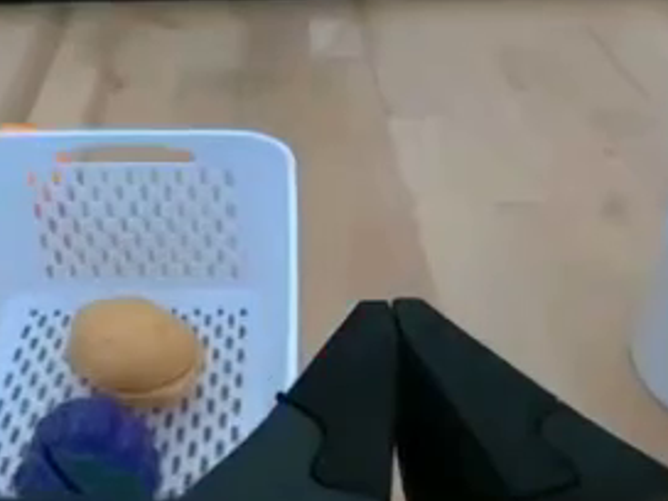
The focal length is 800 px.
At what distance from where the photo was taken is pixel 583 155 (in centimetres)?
48.2

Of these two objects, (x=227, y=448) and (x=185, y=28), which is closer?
(x=227, y=448)

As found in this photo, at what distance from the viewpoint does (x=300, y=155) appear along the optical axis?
472mm

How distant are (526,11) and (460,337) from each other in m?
0.617

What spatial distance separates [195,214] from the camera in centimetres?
35.0

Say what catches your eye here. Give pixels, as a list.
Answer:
- container (52, 327)

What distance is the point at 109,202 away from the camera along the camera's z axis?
0.345 m

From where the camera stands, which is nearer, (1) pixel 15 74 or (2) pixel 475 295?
(2) pixel 475 295

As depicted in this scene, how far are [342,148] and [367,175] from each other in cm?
3.0

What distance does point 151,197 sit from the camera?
1.130ft

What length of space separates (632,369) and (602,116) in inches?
8.88

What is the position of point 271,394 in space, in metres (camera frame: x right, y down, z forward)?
(-0.025, 0.057, 0.324)

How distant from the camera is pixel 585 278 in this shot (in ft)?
1.294

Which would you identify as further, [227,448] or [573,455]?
[227,448]

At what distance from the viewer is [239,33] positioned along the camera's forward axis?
60.1 centimetres

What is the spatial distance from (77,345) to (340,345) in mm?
235

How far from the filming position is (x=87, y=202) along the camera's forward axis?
0.344 meters

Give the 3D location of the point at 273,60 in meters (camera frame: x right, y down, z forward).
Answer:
(-0.044, -0.138, 0.570)
